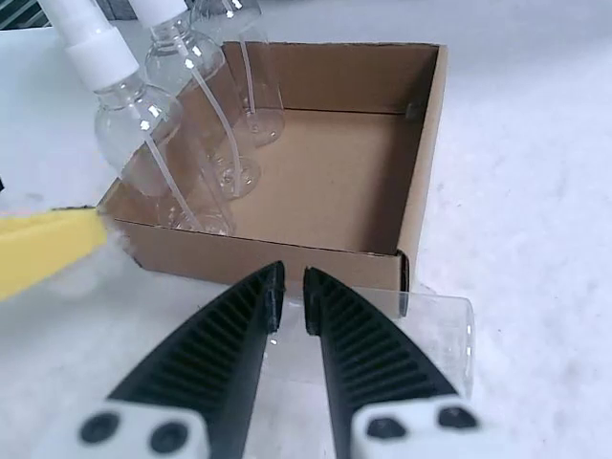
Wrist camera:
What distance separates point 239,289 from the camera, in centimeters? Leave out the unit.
12.2
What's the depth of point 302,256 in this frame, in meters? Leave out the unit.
0.199
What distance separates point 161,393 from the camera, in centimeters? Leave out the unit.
8.6
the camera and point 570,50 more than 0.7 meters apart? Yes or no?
no
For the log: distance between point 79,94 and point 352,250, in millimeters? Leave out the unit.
347
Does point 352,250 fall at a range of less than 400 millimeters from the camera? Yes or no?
yes
